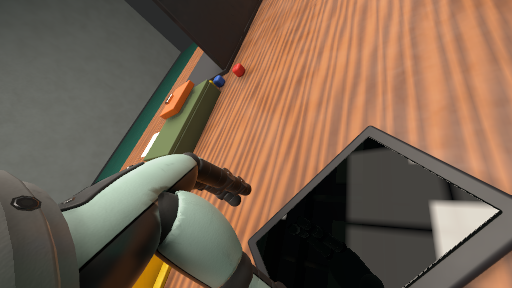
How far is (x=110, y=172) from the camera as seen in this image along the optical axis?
4884 millimetres

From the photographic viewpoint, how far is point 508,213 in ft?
0.37

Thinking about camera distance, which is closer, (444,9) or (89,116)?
(444,9)

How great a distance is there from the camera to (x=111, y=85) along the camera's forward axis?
6464mm

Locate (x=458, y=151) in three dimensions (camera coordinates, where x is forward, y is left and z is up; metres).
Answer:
(0.149, -0.150, -0.006)

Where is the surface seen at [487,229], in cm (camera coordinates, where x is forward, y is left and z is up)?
(11.5, -13.3, -4.9)

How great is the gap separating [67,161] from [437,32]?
7492 millimetres

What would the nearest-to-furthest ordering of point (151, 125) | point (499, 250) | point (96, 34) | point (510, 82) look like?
1. point (499, 250)
2. point (510, 82)
3. point (151, 125)
4. point (96, 34)

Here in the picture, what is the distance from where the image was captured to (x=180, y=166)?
9.4cm

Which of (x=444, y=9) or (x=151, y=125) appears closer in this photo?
(x=444, y=9)

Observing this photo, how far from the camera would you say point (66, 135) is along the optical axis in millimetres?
5513

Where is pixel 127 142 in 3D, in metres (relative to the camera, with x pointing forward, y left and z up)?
(5.524, 3.540, 0.041)

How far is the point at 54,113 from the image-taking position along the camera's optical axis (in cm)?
540.0

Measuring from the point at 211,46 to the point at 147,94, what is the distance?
7.86 meters

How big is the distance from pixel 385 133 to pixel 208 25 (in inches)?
21.30

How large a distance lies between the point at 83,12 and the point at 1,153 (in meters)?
4.59

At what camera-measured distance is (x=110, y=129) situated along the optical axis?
6276 millimetres

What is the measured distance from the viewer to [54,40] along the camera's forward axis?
5.61 m

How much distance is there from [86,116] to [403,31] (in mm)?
7676

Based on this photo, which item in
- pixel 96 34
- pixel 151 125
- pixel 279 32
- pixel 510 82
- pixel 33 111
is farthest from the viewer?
pixel 96 34

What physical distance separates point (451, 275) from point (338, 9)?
412mm

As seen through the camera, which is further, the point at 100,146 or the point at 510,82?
the point at 100,146

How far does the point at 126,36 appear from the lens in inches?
275.78
